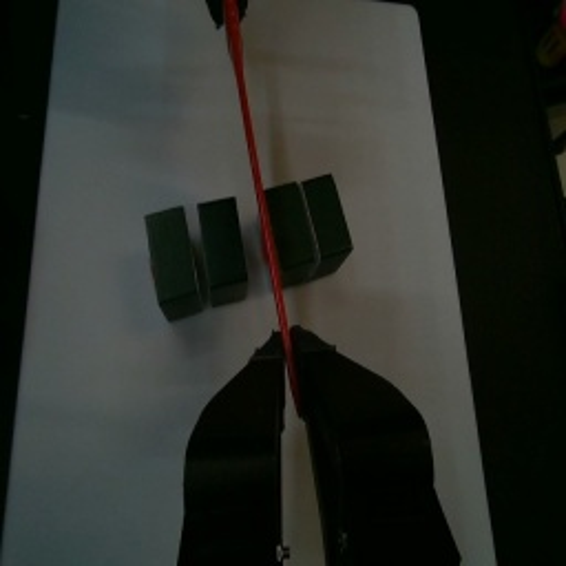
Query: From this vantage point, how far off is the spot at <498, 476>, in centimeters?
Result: 20.1 centimeters.
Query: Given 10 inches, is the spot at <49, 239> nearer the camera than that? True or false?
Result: True.
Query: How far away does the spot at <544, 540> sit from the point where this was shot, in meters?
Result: 0.198 meters.
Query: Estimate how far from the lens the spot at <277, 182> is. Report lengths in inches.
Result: 8.5 inches.
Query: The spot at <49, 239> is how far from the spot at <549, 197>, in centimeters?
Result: 33.0 centimeters.
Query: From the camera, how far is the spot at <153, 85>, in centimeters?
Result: 21.6 centimeters.
